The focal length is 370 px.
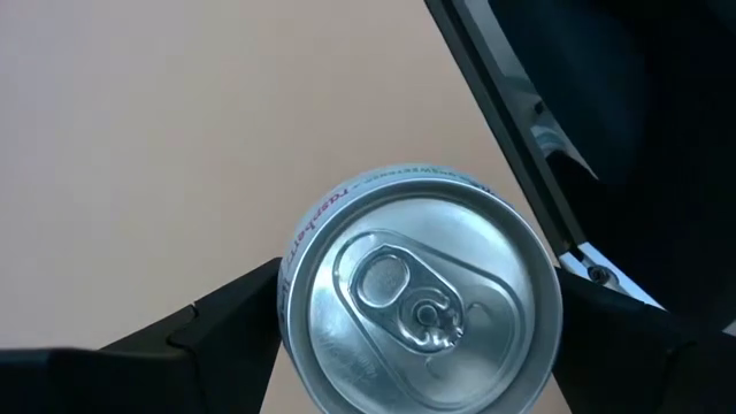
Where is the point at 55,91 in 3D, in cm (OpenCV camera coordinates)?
(-17.0, -6.4, 19.8)

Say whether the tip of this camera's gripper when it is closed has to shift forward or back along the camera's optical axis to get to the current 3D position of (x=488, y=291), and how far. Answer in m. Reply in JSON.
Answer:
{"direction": "back", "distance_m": 0.031}

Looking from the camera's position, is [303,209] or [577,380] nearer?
[577,380]

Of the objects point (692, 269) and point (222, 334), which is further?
point (692, 269)

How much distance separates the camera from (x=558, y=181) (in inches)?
9.40

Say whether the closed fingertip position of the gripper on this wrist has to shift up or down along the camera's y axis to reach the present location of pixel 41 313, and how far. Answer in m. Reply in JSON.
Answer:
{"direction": "down", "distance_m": 0.033}

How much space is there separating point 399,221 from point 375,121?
15.3 centimetres

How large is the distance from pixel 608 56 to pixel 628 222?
0.114 m

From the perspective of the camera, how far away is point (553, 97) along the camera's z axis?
246mm

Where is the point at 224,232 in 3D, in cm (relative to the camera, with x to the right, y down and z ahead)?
(-8.0, 1.2, 20.3)

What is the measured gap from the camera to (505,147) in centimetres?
23.5

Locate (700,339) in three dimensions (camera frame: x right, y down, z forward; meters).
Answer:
(0.054, 0.021, 0.061)

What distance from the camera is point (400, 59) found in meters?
0.228

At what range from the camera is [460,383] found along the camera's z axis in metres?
0.078

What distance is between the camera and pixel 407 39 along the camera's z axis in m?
0.230

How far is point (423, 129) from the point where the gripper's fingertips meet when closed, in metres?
0.136

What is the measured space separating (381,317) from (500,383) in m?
0.029

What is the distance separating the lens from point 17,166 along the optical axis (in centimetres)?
19.3

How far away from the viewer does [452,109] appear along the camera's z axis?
9.03 inches

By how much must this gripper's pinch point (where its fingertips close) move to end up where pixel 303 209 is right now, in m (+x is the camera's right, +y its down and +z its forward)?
(-0.049, -0.019, 0.100)

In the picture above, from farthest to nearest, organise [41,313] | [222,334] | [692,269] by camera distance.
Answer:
1. [692,269]
2. [41,313]
3. [222,334]

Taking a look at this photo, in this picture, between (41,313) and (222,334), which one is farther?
(41,313)

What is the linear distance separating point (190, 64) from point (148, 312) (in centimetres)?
13.7

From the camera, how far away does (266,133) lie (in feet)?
0.695

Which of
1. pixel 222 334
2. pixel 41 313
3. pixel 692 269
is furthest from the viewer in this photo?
pixel 692 269

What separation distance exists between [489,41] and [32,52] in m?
0.264

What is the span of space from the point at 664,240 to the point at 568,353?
0.219m
